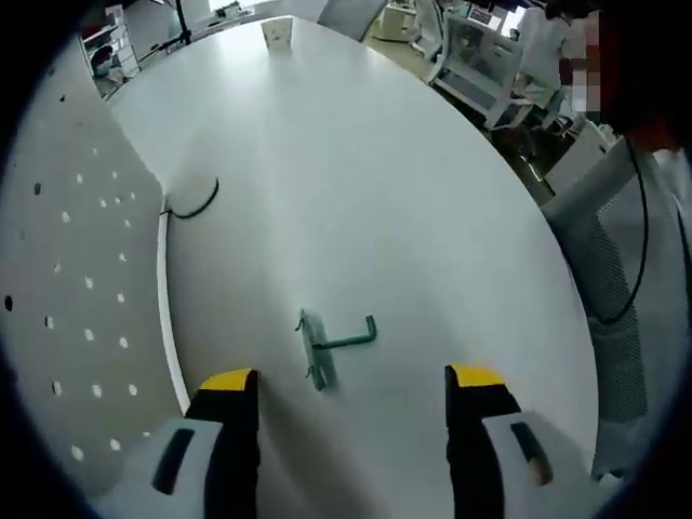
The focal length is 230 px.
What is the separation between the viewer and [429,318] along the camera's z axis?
0.444 ft

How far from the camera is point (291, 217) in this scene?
0.156 metres

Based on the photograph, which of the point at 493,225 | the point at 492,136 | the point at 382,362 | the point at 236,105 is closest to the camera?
the point at 382,362

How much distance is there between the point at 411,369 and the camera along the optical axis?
0.406 ft

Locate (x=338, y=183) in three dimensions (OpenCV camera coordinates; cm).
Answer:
(-0.8, -6.2, 16.9)

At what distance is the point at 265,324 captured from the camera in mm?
129

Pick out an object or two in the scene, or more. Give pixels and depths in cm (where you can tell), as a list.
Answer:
- white table [357,162]: 17.8 cm
- green hook assembly [335,344]: 12.5 cm
- black cable [205,205]

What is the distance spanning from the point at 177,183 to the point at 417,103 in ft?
0.950

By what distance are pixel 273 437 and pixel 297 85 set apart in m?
0.368

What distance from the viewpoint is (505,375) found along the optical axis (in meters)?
0.121

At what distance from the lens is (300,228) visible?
153 mm

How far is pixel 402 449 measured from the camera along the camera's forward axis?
0.341 ft

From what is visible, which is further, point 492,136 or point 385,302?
point 492,136

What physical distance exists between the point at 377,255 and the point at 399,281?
0.022 m

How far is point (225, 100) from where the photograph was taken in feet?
0.733

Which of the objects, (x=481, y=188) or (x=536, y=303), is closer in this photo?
(x=536, y=303)

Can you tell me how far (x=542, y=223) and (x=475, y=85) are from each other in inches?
46.20

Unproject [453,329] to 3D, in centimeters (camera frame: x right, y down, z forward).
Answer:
(6.7, 4.2, 13.3)
